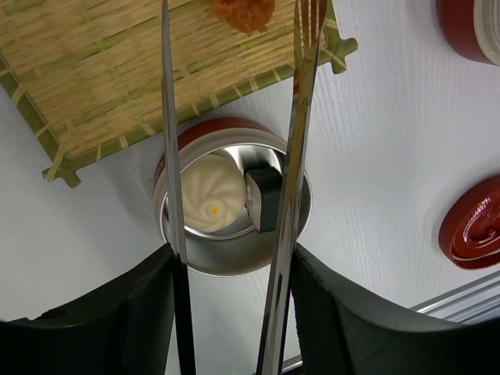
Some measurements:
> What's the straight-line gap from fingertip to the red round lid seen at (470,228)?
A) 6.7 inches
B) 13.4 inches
B
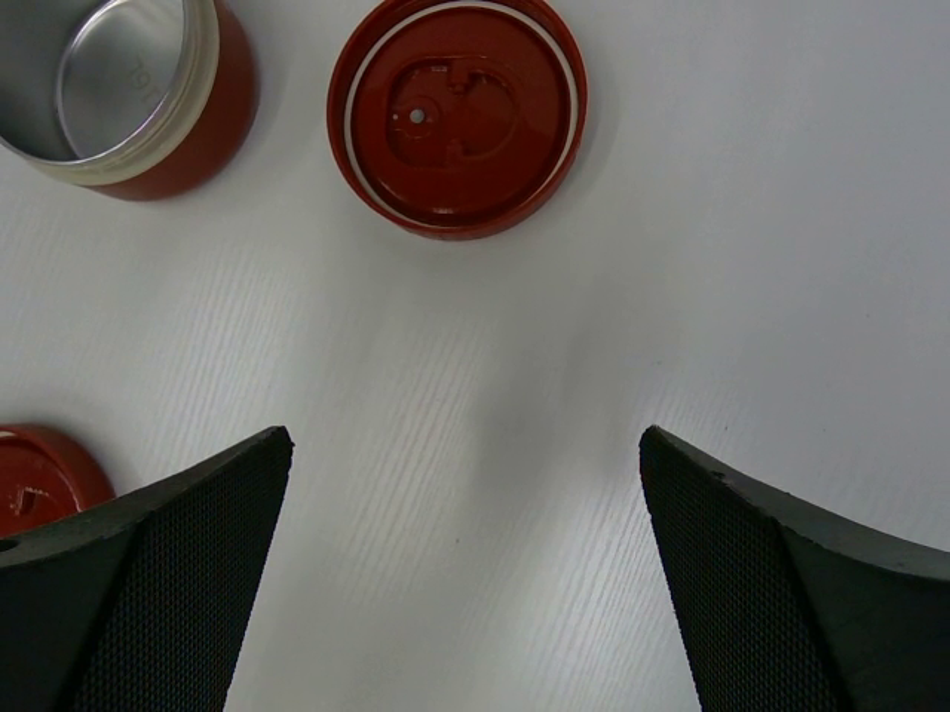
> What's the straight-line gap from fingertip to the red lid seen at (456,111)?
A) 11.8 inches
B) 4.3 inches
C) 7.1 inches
C
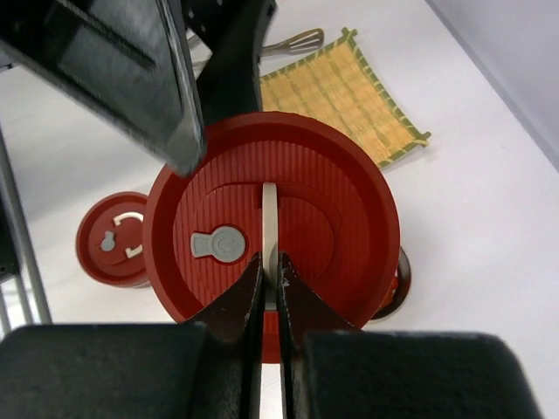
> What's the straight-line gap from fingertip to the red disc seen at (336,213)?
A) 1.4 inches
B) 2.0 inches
A
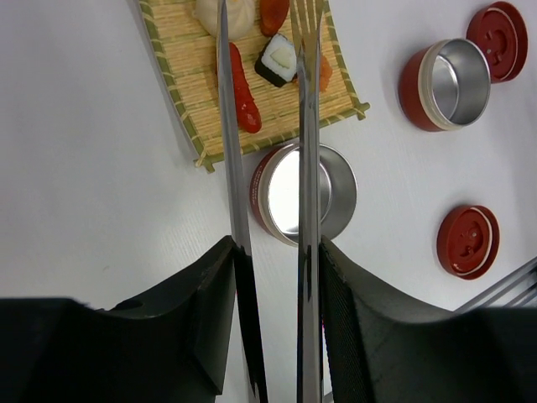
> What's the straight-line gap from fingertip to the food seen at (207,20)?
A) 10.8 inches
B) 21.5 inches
A
